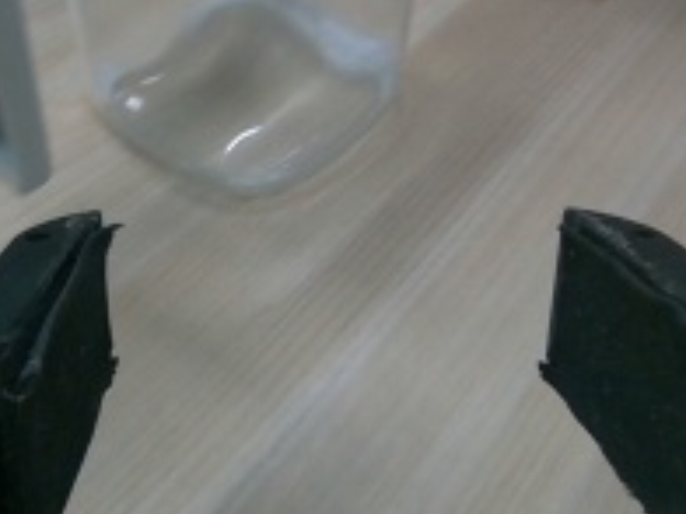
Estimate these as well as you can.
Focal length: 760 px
### closer one? pixel x=425, y=498 / pixel x=43, y=340
Pixel x=43, y=340 is closer.

### Quick one: depth of pixel x=393, y=449? Use centimeters.
Maybe 14.2 cm.

### Check which of pixel x=586, y=64 and pixel x=439, y=512 is farther from the camera.
Pixel x=586, y=64 is more distant.

